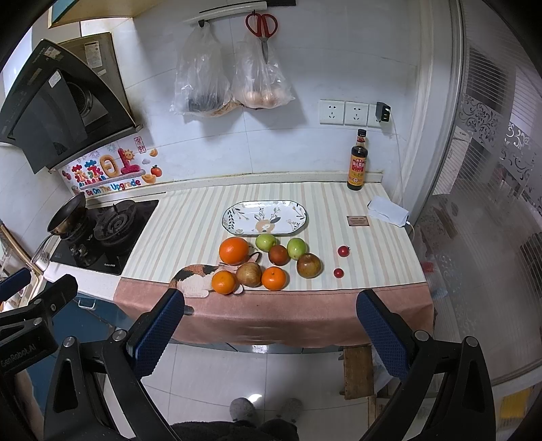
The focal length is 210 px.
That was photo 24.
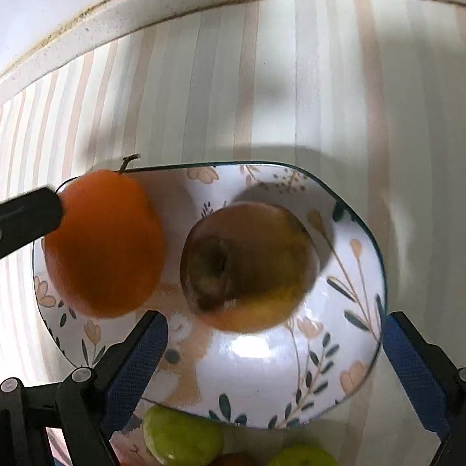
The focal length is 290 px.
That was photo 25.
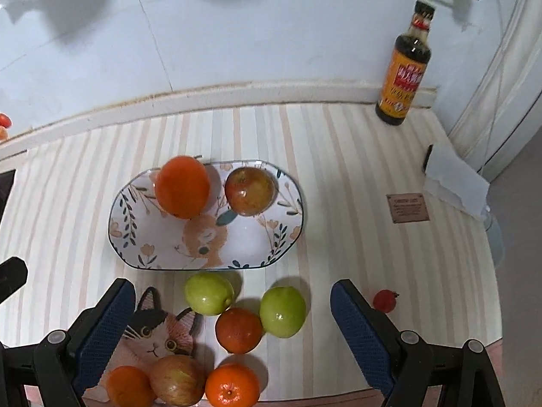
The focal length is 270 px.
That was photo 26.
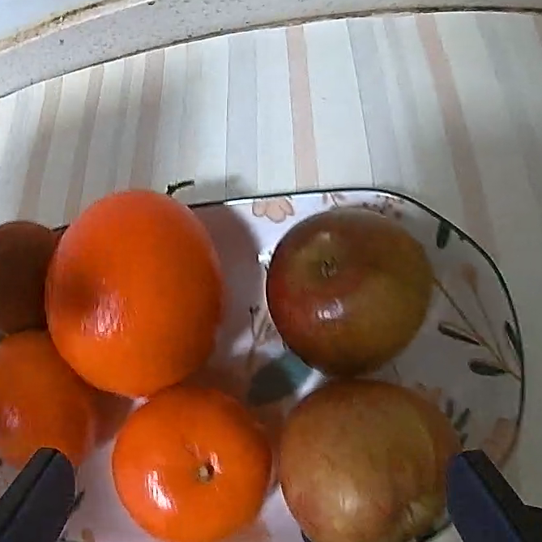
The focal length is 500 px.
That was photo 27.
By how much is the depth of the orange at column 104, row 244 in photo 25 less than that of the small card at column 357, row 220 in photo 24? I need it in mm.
559 mm
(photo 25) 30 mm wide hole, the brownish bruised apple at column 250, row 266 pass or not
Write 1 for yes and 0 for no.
0
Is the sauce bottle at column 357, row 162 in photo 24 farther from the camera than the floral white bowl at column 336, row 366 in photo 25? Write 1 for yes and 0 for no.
1
